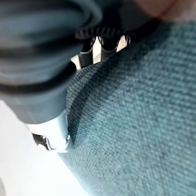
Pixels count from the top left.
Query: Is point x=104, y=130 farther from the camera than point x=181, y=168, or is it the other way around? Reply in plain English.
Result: point x=104, y=130
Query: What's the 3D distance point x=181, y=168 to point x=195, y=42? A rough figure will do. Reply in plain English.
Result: It's about 5 cm.
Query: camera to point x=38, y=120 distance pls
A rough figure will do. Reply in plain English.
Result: Its depth is about 7 cm.
